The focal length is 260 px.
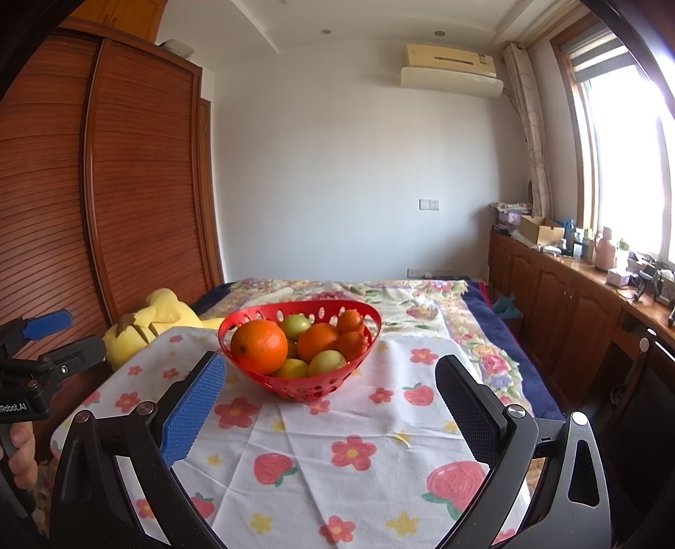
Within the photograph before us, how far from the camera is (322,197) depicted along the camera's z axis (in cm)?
211.4

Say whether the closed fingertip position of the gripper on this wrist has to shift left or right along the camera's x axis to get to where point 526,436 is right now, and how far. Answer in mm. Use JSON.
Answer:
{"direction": "right", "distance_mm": 56}

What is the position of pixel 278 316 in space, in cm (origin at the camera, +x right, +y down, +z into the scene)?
(-9.8, 7.1, 48.3)

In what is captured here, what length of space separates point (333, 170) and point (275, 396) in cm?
198.0

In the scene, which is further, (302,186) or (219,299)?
(302,186)

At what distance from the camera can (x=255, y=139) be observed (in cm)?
201.1

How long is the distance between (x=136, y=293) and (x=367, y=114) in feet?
6.64

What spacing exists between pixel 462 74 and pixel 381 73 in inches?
27.10

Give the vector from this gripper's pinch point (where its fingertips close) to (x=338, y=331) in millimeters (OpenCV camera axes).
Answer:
(12, 47, 278)

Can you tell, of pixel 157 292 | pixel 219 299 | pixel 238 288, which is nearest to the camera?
pixel 157 292

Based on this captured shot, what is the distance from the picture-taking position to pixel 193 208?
4.069ft

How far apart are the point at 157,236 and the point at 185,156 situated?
473 millimetres

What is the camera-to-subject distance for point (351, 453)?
26.2cm

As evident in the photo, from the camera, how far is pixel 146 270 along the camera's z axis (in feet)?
3.00

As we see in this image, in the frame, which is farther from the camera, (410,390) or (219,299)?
(219,299)

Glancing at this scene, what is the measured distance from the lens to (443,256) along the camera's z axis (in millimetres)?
2110

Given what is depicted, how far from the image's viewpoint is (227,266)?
2.47 m

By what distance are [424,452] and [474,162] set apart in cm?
223.5

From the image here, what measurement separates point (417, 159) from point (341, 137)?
0.65m

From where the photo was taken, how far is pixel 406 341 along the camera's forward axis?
49.4 cm

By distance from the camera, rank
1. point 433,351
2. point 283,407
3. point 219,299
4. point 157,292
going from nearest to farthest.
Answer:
point 283,407
point 433,351
point 157,292
point 219,299

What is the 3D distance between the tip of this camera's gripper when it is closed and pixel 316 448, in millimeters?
224

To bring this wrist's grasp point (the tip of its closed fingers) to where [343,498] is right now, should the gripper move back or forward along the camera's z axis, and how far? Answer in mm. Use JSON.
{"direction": "forward", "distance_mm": 73}

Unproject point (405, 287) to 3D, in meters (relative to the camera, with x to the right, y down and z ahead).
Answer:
(0.418, 0.046, 1.413)

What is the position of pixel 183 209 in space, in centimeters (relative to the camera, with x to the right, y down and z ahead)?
(-75.5, -35.6, 115.1)

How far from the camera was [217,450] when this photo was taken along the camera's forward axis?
0.26m

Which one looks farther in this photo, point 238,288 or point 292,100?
point 292,100
